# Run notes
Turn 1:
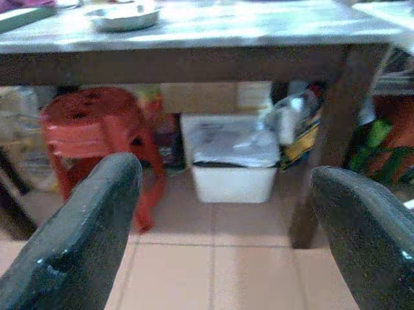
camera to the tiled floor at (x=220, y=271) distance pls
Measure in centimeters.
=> 84.3cm
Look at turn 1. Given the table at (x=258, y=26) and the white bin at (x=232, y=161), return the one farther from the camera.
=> The white bin
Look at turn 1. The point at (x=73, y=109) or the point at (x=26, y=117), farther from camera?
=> The point at (x=26, y=117)
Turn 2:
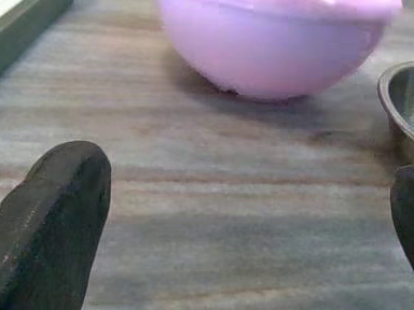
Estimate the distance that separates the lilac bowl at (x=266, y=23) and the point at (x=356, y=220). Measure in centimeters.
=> 9.1cm
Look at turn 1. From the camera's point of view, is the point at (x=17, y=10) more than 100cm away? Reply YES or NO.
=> NO
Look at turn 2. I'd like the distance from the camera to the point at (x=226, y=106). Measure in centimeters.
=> 24.4cm
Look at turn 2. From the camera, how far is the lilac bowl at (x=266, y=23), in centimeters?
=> 18.0cm
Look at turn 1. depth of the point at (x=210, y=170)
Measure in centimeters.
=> 93.6cm
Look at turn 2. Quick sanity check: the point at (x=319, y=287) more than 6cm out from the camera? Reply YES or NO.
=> YES
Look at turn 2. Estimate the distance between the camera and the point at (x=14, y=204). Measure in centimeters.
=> 7.0cm
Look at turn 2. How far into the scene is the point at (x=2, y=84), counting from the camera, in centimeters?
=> 23.5cm
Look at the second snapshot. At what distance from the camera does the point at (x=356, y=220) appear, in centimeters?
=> 18.1cm
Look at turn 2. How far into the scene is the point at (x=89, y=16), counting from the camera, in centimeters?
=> 33.5cm
